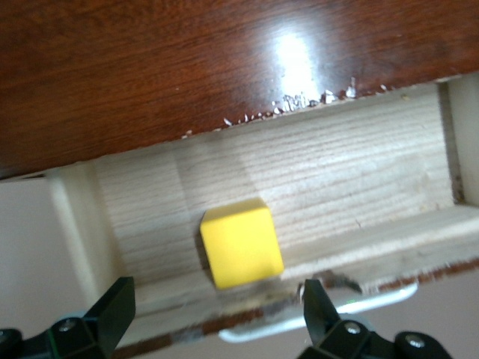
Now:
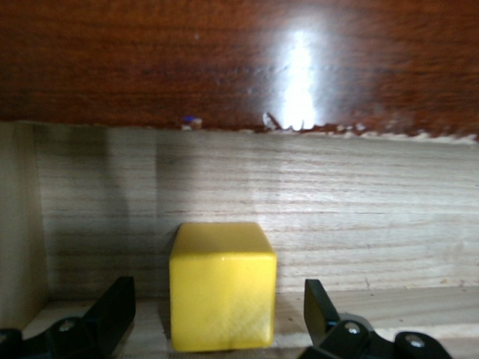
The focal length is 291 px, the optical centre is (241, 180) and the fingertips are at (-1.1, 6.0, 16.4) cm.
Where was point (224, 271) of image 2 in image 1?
[236, 226]
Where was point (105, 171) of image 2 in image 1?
[146, 187]
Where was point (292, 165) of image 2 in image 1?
[273, 149]
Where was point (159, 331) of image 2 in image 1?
[207, 283]
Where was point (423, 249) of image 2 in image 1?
[395, 186]
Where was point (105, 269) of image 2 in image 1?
[163, 255]
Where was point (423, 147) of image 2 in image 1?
[370, 108]
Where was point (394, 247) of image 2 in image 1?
[370, 190]
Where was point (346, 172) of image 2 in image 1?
[315, 143]
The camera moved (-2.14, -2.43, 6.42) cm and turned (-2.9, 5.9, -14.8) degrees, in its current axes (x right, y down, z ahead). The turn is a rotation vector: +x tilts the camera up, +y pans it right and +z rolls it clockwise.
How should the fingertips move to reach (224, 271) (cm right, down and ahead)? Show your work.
In image 1: (236, 226)
Lens distortion: small
Corrected for the turn = (236, 226) rotated by (2.9, -5.9, 14.8) degrees = (197, 205)
Disparity in y = 205 - 271 = -66 px
Pixels from centre = 205 - 180 = 25 px
Depth = (focal length · move down - pixels from centre · move ahead) / disparity = (291 · (-2.43) - 25 · 6.42) / (-66) = (-707.13 - 160.5) / (-66) = -867.63 / (-66) = 13.1 cm
Right of the camera = (x - centre x) · depth / focal length = (224 - 241) · 13.1 / 291 = -0.8 cm
Down from the camera = (y - centre y) · depth / focal length = (271 - 180) · 13.1 / 291 = 4.1 cm
Offset = (right, down, depth) - fingertips = (-0.8, 4.1, 13.1) - (-1.1, 6.0, 16.4) = (0.3, -1.9, -3.3) cm
Between the fingers? no
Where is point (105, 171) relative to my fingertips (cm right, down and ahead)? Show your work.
In image 1: (146, 187)
Lens distortion: small
Corrected for the turn = (146, 187) rotated by (2.9, -5.9, 14.8) degrees = (115, 143)
Disparity in y = 143 - 171 = -28 px
Pixels from centre = 143 - 180 = -37 px
Depth = (focal length · move down - pixels from centre · move ahead) / disparity = (291 · (-2.43) - (-37) · 6.42) / (-28) = (-707.13 - (-237.54)) / (-28) = -469.59 / (-28) = 16.8 cm
Right of the camera = (x - centre x) · depth / focal length = (105 - 241) · 16.8 / 291 = -7.9 cm
Down from the camera = (y - centre y) · depth / focal length = (171 - 180) · 16.8 / 291 = -0.5 cm
Offset = (right, down, depth) - fingertips = (-7.9, -0.5, 16.8) - (-1.1, 6.0, 16.4) = (-6.8, -6.5, 0.4) cm
Between the fingers? no
